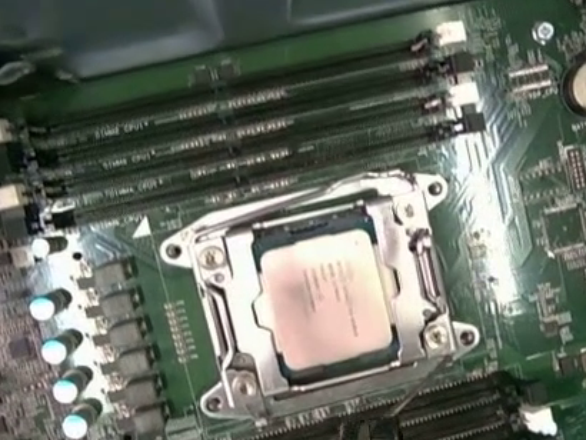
- How far is the spot at (443, 237) located from the motherboard at pixel (552, 243)?
- The distance of the spot at (443, 237) from the motherboard at pixel (552, 243) is about 4.2 cm.
- Distance from the spot at (79, 333) to the cpu at pixel (326, 299)?
- distance from the cpu at pixel (326, 299) to the spot at (79, 333) is roughly 8.5 cm
- How far is it from the spot at (246, 56) over to the spot at (356, 103)?
- The vector from the spot at (246, 56) to the spot at (356, 103) has a length of 4.1 cm.
- What is the direct line distance between the spot at (283, 250) and the spot at (130, 319)?
- The distance of the spot at (283, 250) from the spot at (130, 319) is about 5.7 cm.
- Give me the range from the camera to the motherboard at pixel (552, 243).
- The depth at the motherboard at pixel (552, 243) is 20.3 cm.
- From the camera, how far is the cpu at pixel (326, 299)?
- The z-distance from the camera to the cpu at pixel (326, 299) is 19.3 cm.
- In this photo, does the spot at (533, 7) lie less than 10 cm from the point the shot was taken from?
- nope
